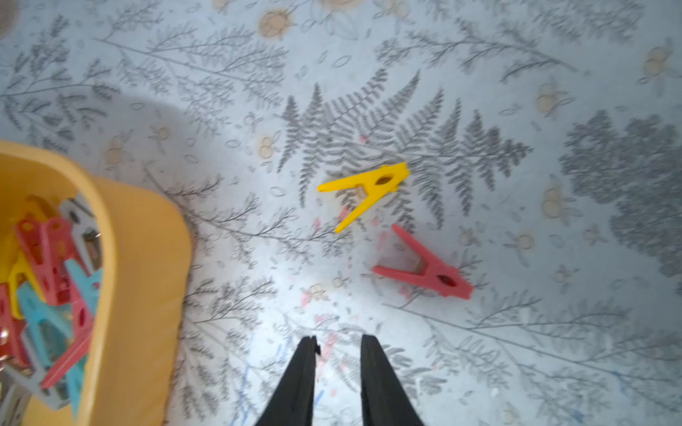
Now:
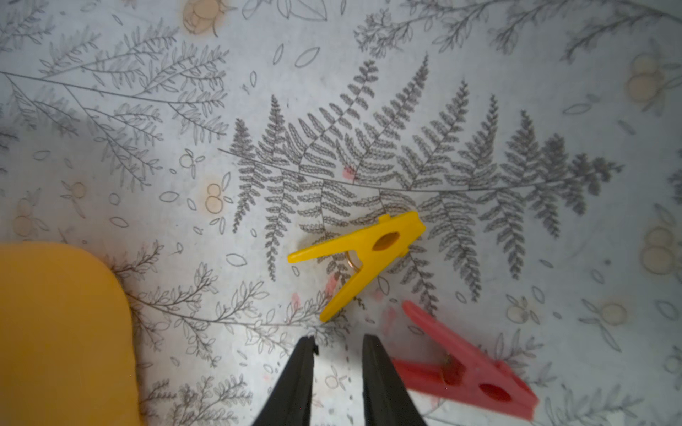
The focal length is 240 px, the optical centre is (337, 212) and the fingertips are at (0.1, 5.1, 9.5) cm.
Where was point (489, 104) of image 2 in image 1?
[455, 103]
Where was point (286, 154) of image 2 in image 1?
[321, 122]
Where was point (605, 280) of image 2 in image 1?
[521, 220]
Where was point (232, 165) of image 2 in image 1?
[282, 126]
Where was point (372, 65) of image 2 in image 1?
[384, 71]
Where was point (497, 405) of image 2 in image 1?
[447, 288]
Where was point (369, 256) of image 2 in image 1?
[372, 188]
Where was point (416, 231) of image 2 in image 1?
[404, 174]
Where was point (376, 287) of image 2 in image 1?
[374, 216]
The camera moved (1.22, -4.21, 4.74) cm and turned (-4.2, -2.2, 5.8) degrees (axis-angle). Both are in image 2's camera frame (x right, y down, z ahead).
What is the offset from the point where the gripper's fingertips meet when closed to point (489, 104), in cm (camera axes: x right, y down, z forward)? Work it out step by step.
Same point in image 1: (455, 103)
Lens distortion: small, but non-square pixels can throw off triangulation
Estimated depth: about 9.6 cm
Right of the camera: about 6.1 cm
Down from the camera: about -4.1 cm
From the fingertips = (right, down, depth) - fingertips = (6.1, -4.1, 9.6) - (0.1, 5.1, 9.5) = (6.0, -9.2, 0.1) cm
Would the fingertips close on that exact spot? no
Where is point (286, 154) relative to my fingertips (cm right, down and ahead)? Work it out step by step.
Same point in image 1: (321, 122)
Lens distortion: small, but non-square pixels can throw off triangulation
Estimated depth: about 10.9 cm
Right of the camera = (x - centre x) * depth / focal length = (286 - 337) * 10.9 / 240 = -2.3 cm
Down from the camera = (y - centre y) * depth / focal length = (154 - 212) * 10.9 / 240 = -2.6 cm
From the fingertips = (right, down, depth) - fingertips = (-2.3, -2.6, 10.9) - (0.1, 5.1, 9.5) = (-2.4, -7.7, 1.4) cm
Would the fingertips close on that exact spot? no
